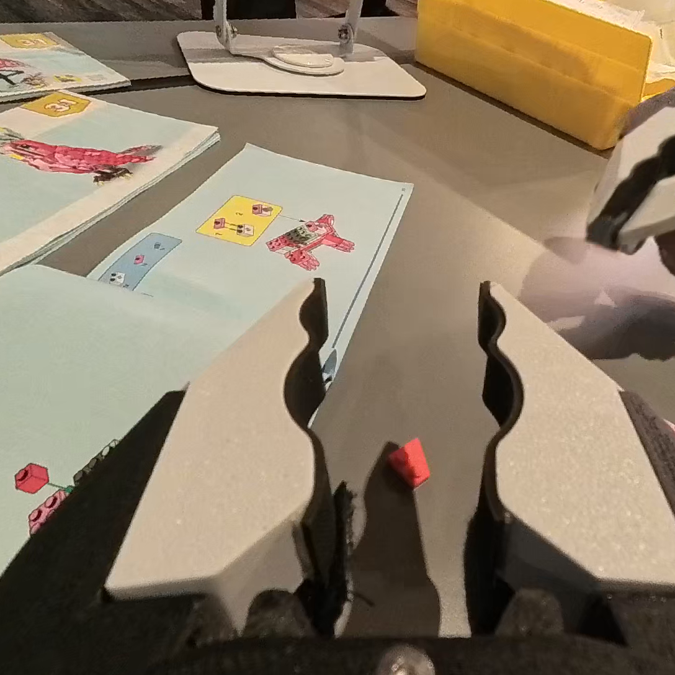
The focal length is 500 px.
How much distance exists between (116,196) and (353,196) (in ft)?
0.466

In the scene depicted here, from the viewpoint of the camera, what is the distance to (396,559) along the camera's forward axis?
0.168m

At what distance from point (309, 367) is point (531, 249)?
262 mm

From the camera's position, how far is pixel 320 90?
47.2 centimetres

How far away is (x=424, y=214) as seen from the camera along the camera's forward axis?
33.6 cm

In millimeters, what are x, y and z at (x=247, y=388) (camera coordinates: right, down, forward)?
(-16, 10, 98)

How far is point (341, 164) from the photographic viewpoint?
1.235ft

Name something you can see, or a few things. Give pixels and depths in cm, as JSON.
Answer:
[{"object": "grey table", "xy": [491, 180], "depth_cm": 38.8}, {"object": "yellow bin", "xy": [556, 66], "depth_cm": 45.9}, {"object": "white stand", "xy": [298, 66], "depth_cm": 49.7}, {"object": "open instruction booklet", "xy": [252, 232], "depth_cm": 30.0}, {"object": "small red brick", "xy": [411, 463], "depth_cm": 19.0}]

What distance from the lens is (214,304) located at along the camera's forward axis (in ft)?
0.814

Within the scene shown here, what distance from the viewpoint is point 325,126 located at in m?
0.425

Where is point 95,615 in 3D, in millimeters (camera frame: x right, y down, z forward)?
(-28, 33, 64)

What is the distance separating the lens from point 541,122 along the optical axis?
501mm

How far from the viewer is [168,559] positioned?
6.9 centimetres
